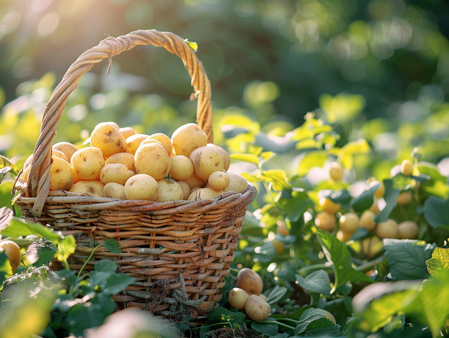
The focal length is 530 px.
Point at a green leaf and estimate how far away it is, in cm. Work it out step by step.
Location: (340, 260)
Opposite edges: (319, 229), (354, 282)
Apparent span = sqrt((354 - 319)^2 + (282 - 229)^2) = 64 px
True span: about 9.9 cm
Distance from the camera = focal length * true span / apparent span = 530 * 9.9 / 64 = 82.0 cm
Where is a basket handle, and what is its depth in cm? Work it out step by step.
Location: (82, 67)
Opposite edges: (24, 191), (187, 44)
Apparent span = sqrt((187 - 24)^2 + (191 - 44)^2) = 219 px
True span: about 30.7 cm
Distance from the camera = focal length * true span / apparent span = 530 * 30.7 / 219 = 74.3 cm
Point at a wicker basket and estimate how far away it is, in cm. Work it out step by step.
Location: (142, 227)
Opposite edges: (75, 63), (194, 317)
Apparent span = sqrt((194 - 75)^2 + (317 - 63)^2) = 280 px
True span: about 38.5 cm
Distance from the camera = focal length * true span / apparent span = 530 * 38.5 / 280 = 72.9 cm
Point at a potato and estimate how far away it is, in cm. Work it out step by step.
Location: (152, 160)
Opposite edges: (137, 150), (168, 172)
Apparent span = sqrt((168 - 137)^2 + (172 - 150)^2) = 38 px
True span: about 5.5 cm
Distance from the camera = focal length * true span / apparent span = 530 * 5.5 / 38 = 76.7 cm
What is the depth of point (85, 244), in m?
0.711
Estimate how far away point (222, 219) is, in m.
0.748
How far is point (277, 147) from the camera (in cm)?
102.2
